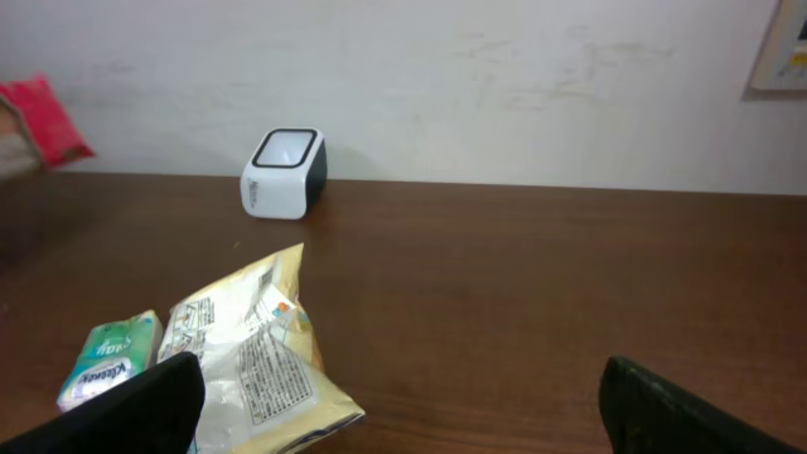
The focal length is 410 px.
the packet at (119, 352) depth along approach from fingertips	16.5 cm
